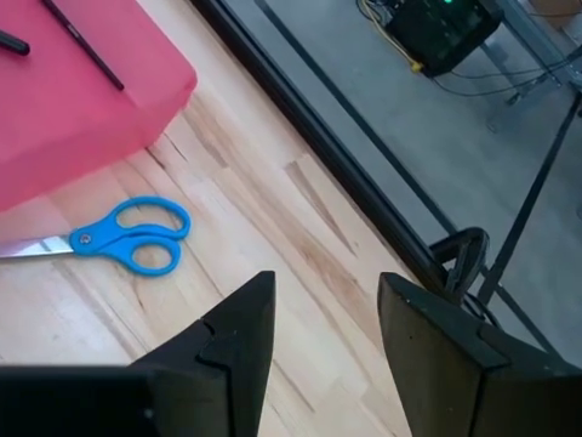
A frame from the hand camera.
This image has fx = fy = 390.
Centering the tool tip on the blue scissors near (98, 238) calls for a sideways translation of 5.3 inches to the left.
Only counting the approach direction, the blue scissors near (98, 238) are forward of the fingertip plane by 5.3 inches.
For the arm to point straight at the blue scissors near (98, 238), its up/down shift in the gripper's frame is 1.7 inches down.
